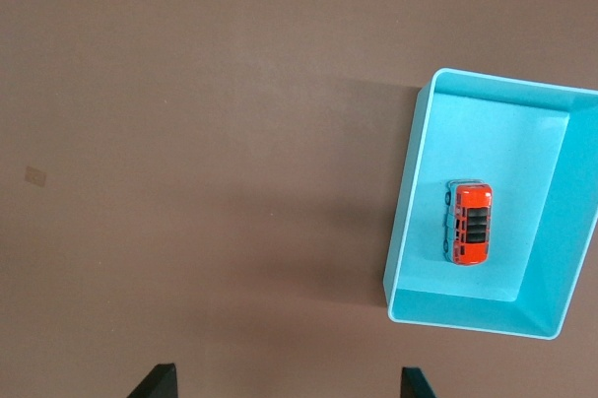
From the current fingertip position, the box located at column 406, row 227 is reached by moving 5.0 inches to the right, 1.4 inches up and 13.0 inches forward.
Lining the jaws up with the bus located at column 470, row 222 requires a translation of 8.9 inches to the right and 1.5 inches up.
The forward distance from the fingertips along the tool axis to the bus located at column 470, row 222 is 14.4 inches.
